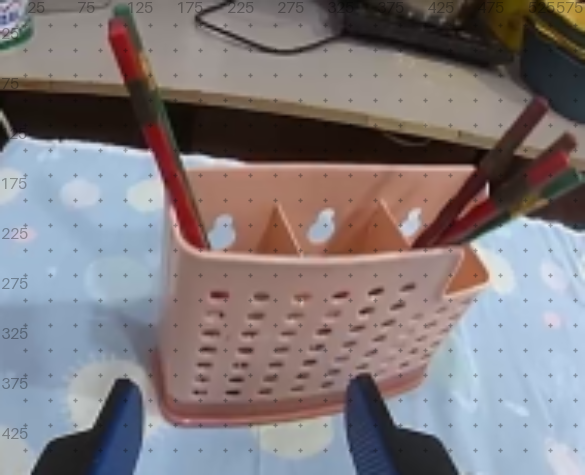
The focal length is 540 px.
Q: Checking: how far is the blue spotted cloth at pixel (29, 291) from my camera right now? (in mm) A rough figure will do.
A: around 347 millimeters
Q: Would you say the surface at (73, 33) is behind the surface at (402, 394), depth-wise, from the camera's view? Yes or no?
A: yes
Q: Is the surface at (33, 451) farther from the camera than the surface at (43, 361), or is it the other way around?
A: the surface at (43, 361)
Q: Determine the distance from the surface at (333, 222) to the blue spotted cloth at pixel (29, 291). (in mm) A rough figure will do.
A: around 215 millimeters
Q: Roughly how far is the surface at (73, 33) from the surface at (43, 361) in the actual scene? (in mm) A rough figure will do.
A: around 499 millimeters
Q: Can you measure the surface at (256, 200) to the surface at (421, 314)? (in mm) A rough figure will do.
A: around 109 millimeters
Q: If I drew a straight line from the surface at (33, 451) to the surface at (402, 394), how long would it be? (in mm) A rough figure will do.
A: around 240 millimeters
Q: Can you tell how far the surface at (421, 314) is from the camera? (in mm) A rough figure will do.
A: around 290 millimeters
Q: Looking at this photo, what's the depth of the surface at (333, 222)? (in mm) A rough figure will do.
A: around 309 millimeters
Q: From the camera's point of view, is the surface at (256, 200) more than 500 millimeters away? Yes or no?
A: no
